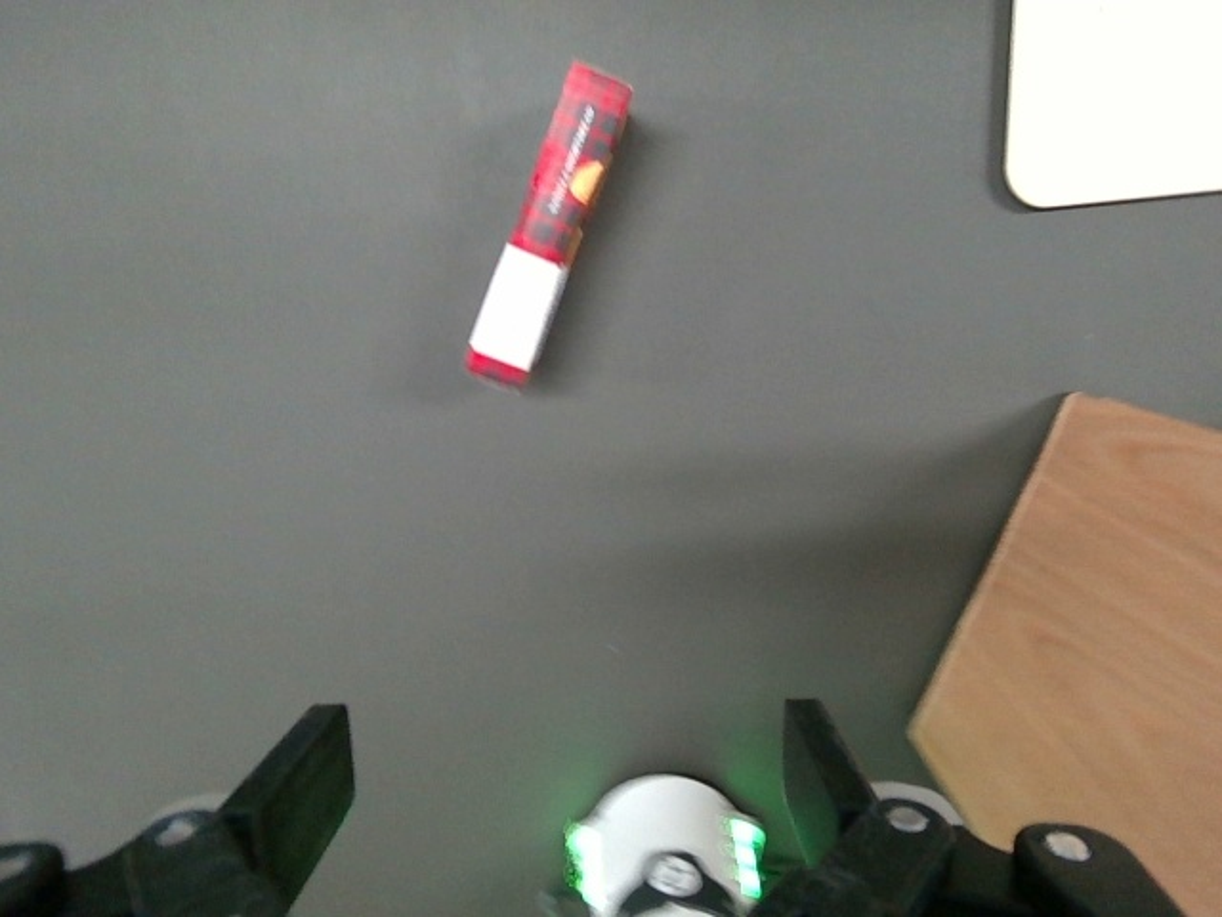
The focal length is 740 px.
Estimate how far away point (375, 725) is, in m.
0.713
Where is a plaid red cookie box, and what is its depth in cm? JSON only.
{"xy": [592, 109], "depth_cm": 46.9}
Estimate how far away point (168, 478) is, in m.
0.638
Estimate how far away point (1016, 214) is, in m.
0.584
